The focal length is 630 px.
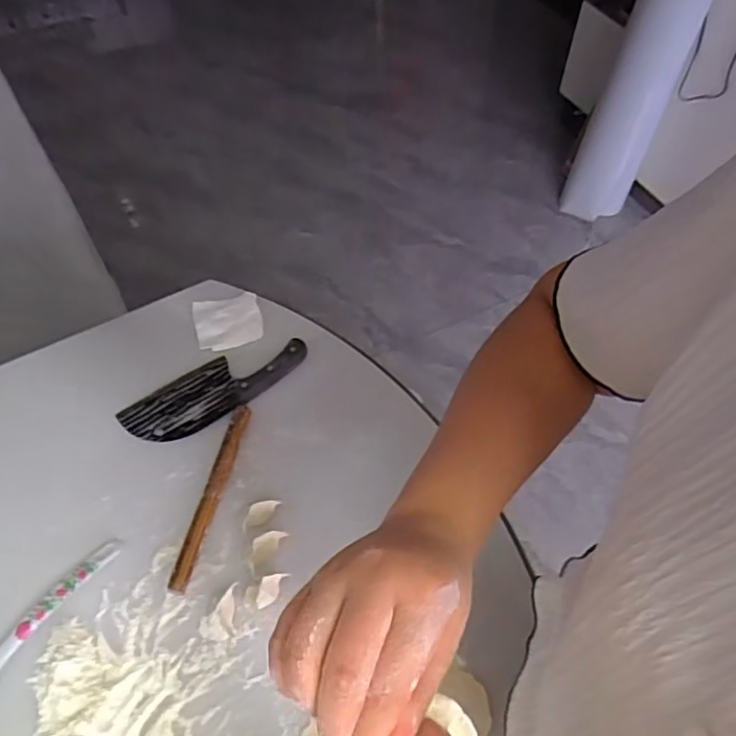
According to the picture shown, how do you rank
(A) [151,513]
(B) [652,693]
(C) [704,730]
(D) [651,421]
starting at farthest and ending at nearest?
1. (A) [151,513]
2. (D) [651,421]
3. (B) [652,693]
4. (C) [704,730]

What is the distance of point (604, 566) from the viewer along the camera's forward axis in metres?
0.301

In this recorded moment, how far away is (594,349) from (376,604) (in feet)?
0.722

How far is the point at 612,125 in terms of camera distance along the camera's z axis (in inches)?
78.71

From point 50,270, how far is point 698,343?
1363 millimetres

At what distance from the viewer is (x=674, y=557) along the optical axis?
0.263 metres

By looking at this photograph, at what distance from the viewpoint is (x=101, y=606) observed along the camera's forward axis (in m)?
0.687

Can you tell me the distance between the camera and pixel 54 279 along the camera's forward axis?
1359mm

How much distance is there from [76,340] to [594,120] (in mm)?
1824

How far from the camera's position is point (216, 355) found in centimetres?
87.3

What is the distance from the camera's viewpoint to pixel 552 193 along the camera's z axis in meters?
2.387

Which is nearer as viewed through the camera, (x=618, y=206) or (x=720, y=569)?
(x=720, y=569)

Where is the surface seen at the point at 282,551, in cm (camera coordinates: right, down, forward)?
(-9.7, 20.9, 72.2)

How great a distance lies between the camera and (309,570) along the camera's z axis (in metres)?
0.713

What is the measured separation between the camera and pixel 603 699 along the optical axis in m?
0.298

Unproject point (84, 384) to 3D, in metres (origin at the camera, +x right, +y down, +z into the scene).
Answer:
(-0.379, 0.022, 0.846)

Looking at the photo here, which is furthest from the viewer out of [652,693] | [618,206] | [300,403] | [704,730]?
[618,206]

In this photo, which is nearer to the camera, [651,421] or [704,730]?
[704,730]

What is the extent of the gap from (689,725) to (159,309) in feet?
2.763

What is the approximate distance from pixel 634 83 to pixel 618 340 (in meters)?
1.847

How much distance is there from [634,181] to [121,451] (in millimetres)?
1963

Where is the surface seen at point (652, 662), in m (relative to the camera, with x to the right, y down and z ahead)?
(0.120, 0.123, 0.266)

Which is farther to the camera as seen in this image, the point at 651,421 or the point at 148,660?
the point at 148,660
